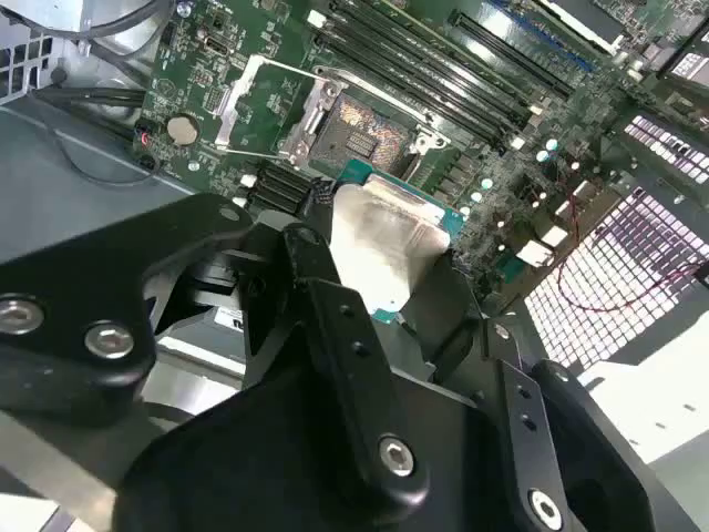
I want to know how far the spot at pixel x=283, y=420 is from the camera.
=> Looks like 6.8 cm.
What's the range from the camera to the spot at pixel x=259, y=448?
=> It's about 6.2 cm away.
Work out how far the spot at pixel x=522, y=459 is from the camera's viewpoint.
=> About 7.3 cm from the camera.
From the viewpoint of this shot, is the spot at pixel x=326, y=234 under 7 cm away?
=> No.
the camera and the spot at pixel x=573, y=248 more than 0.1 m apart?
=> Yes.
